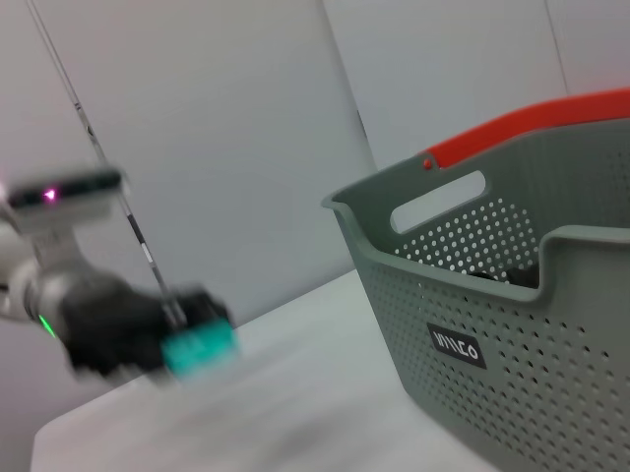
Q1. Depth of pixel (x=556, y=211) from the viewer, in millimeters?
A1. It's about 595 mm away.

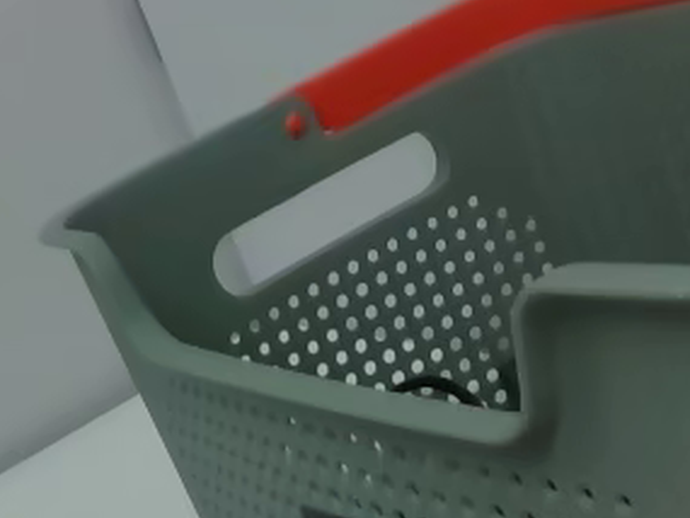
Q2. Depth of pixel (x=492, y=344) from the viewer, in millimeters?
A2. It's about 630 mm away.

